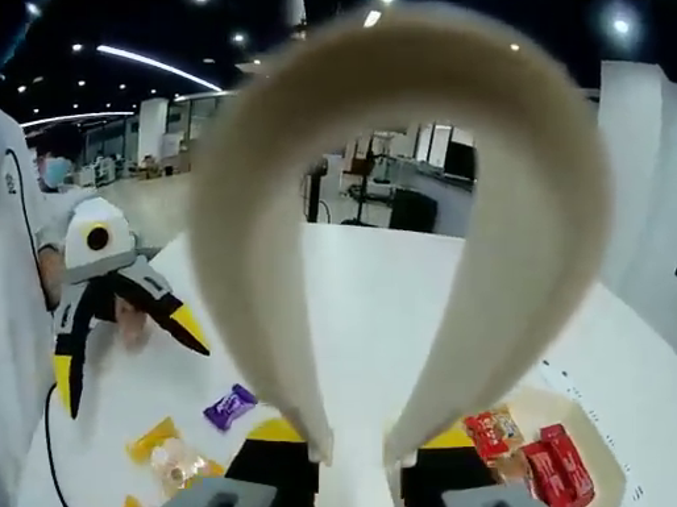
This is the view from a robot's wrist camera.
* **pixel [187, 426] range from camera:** 0.166 m
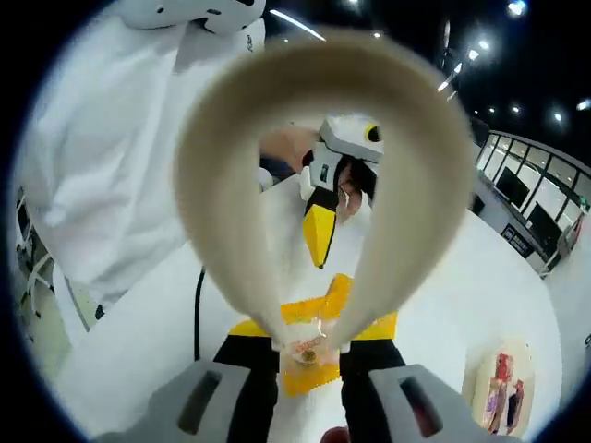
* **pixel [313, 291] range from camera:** 0.174 m
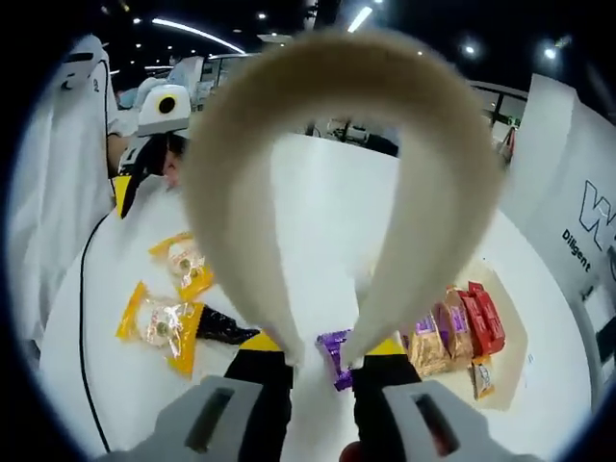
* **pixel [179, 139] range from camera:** 0.206 m
